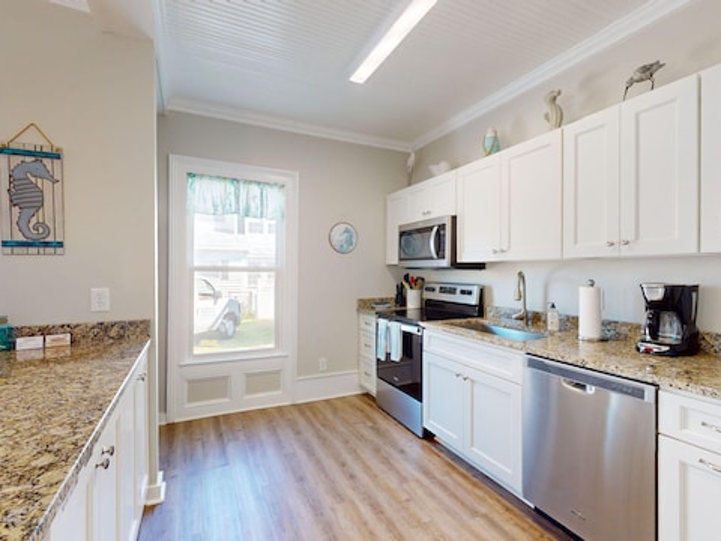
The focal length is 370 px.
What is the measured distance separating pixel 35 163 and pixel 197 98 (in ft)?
5.25

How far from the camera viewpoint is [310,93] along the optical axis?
301 centimetres

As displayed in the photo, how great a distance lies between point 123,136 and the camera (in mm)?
1996

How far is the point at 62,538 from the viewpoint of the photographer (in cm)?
74

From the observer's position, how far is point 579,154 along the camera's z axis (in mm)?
2057

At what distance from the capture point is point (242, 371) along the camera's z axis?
3.46 metres

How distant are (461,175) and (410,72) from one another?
848 mm

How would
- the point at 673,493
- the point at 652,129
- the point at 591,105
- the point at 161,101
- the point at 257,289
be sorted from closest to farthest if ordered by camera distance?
1. the point at 673,493
2. the point at 652,129
3. the point at 591,105
4. the point at 161,101
5. the point at 257,289

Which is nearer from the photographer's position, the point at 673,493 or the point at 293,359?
the point at 673,493

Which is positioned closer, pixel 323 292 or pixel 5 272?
pixel 5 272

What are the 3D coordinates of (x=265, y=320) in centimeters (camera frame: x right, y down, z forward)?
(-93, 49, 361)

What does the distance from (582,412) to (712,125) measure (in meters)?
1.35

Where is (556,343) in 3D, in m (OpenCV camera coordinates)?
(1.08, 0.40, 2.02)

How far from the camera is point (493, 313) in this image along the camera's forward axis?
10.0 ft

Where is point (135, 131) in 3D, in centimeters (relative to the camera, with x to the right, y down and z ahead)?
(-122, -75, 202)

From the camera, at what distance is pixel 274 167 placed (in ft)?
11.6

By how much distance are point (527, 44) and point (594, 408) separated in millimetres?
2155

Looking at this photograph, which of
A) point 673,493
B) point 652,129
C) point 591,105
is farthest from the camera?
point 591,105

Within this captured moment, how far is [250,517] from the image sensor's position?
2.00 m

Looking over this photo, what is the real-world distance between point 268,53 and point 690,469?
9.95 ft

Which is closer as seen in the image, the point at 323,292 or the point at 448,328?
the point at 448,328

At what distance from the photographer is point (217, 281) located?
3.41 metres

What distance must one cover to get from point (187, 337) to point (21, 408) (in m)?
2.30
